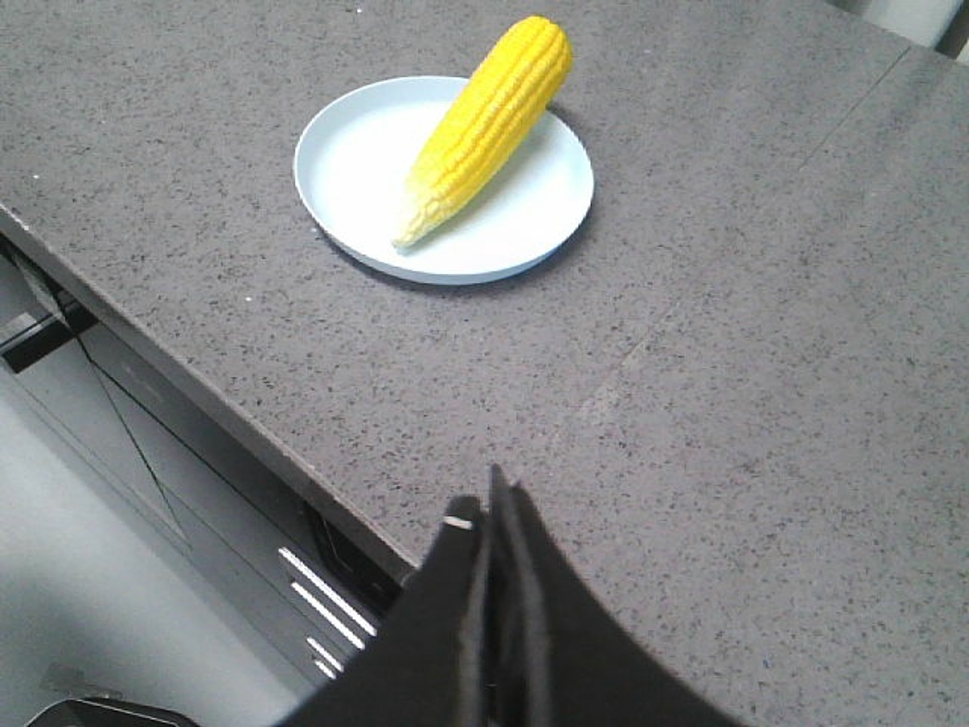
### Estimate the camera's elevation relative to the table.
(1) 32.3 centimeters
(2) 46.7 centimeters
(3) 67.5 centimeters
(1) 32.3 centimeters

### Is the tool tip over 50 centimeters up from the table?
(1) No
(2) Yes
(1) No

